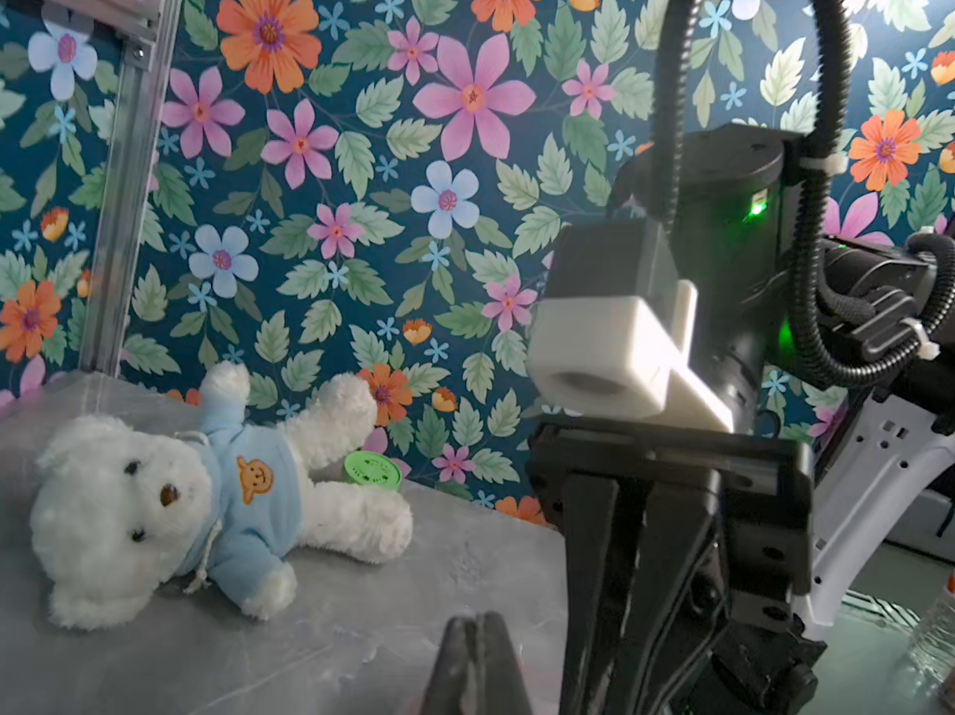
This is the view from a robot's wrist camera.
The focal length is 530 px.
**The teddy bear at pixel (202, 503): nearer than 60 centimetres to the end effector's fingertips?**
Yes.

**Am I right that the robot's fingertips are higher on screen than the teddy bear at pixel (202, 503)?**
No.

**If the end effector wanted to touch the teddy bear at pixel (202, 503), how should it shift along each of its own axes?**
Left: 21.9 centimetres, down: 20.4 centimetres, forward: 25.2 centimetres.

